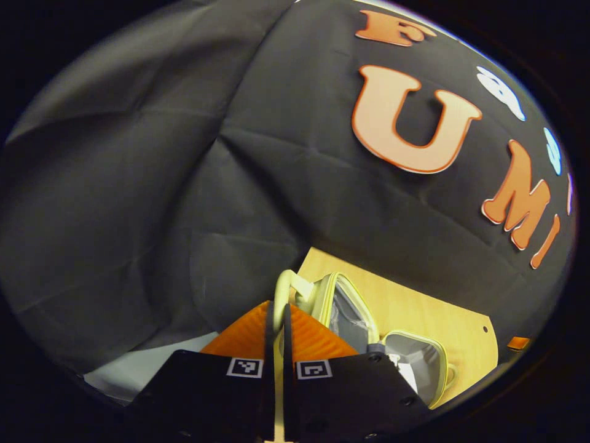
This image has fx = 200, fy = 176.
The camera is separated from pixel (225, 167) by 538 millimeters.
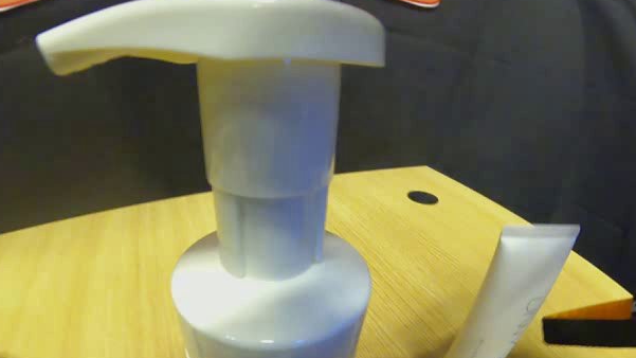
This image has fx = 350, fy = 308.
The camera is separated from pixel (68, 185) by 413 millimeters.
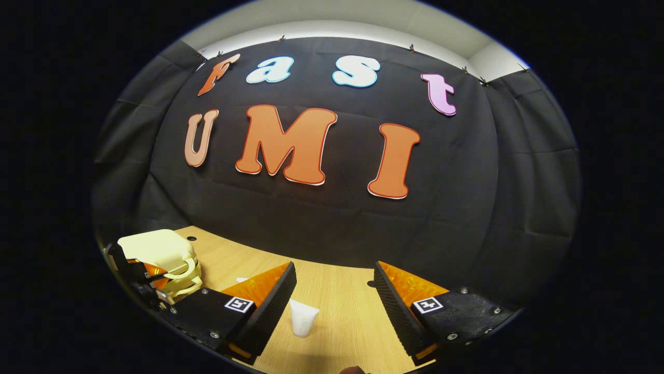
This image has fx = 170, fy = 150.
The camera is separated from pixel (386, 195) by 579 millimeters.
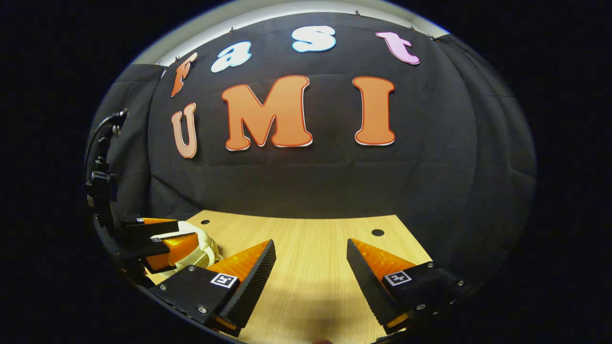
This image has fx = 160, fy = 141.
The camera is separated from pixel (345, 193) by 612 millimeters.
